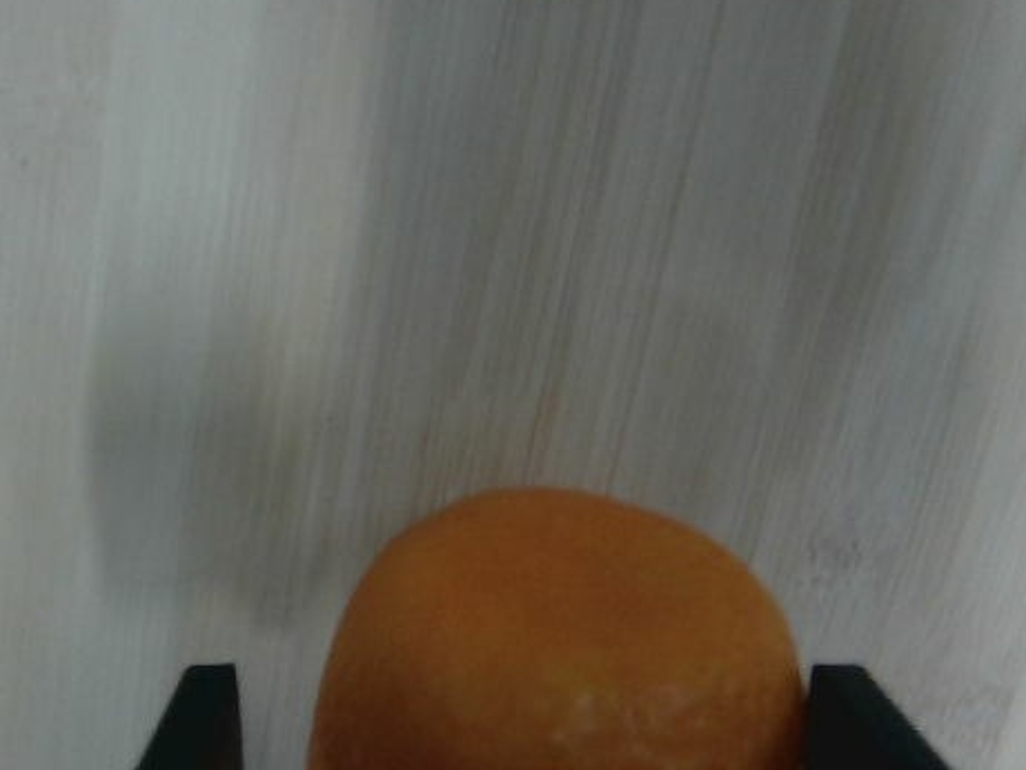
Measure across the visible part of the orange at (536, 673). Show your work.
True size ≈ 6.8 cm
Opposite edges: (326, 673), (797, 673)
Apparent size = 797 − 326 = 471 px
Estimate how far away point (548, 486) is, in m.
0.179
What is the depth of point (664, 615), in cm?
13.6
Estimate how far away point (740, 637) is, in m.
0.140
